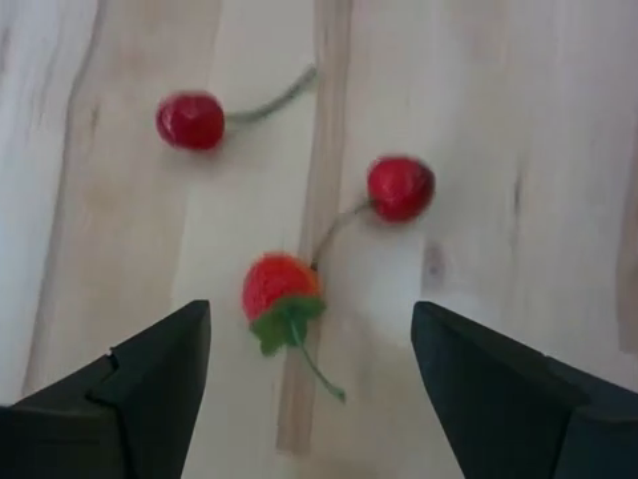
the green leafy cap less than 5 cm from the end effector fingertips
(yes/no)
yes
